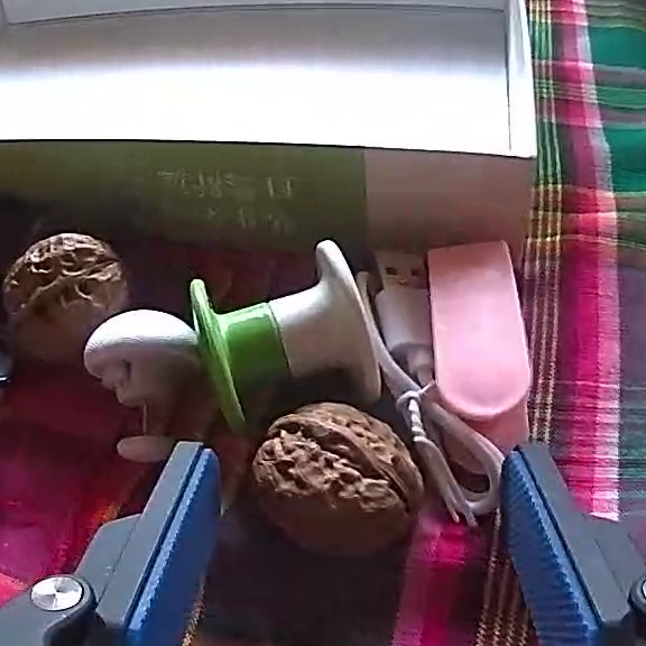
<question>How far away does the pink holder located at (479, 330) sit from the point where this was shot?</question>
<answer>Around 13.0 centimeters.</answer>
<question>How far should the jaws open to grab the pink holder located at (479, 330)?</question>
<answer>Around 1.8 centimeters.</answer>
